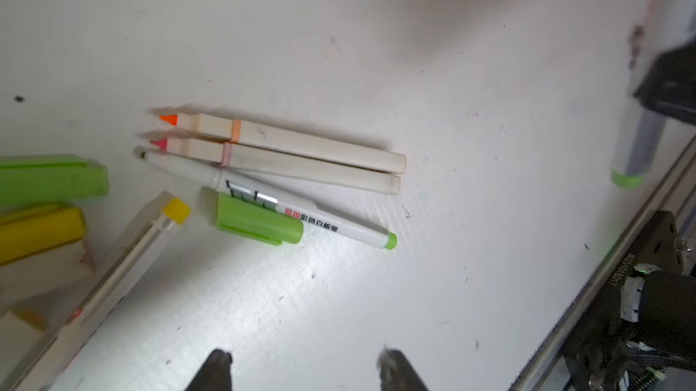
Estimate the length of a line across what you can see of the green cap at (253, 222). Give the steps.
Real size ≈ 4.1 cm
Edge pixels: (216, 209), (300, 239)
Size in the image = √((300 − 216)² + (239 − 209)²) = 89 px
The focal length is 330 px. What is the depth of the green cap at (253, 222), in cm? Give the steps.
Depth = focal length × real size ÷ size in the image = 330 × 4.1 ÷ 89 = 15.2 cm
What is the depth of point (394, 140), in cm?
19.0
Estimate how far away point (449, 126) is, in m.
0.208
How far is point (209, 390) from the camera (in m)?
0.075
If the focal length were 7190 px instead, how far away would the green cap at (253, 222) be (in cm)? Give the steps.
Depth = focal length × real size ÷ size in the image = 7190 × 4.1 ÷ 89 = 331.2 cm
